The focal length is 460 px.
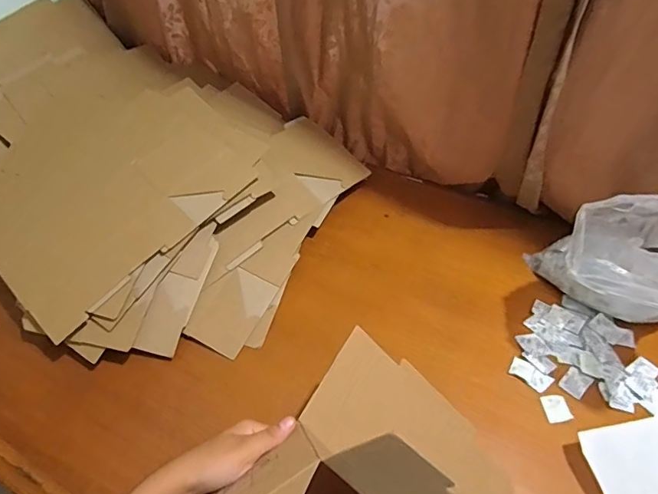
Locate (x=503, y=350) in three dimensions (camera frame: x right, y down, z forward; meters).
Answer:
(0.243, 0.145, 0.682)

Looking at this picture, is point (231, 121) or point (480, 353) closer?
point (480, 353)

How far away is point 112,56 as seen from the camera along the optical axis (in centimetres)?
95.4

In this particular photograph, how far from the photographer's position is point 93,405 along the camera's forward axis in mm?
600

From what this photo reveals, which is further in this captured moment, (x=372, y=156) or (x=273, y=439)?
(x=372, y=156)

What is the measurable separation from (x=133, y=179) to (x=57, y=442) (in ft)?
1.316

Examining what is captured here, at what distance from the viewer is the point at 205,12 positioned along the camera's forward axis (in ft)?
2.870

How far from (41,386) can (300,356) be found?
37.2 centimetres

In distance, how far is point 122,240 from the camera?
68.1 cm

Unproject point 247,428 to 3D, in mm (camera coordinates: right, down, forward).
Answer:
(-77, 169, 423)

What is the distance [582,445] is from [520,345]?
0.146m

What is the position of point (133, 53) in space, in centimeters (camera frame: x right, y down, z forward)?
(-44.2, -43.7, 100.1)

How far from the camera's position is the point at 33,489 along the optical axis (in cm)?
52.6

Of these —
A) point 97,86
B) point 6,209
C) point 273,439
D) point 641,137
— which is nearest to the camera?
point 273,439

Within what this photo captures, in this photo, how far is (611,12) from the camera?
56.4 cm

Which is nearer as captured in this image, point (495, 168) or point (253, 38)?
point (495, 168)

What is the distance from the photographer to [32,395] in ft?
1.994

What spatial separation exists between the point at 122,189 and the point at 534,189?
651 mm

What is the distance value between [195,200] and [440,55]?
42.9cm

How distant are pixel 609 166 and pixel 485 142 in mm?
168

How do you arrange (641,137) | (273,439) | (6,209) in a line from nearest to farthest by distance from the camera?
(273,439)
(641,137)
(6,209)

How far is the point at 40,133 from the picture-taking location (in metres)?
0.796

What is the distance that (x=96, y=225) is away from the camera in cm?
69.6
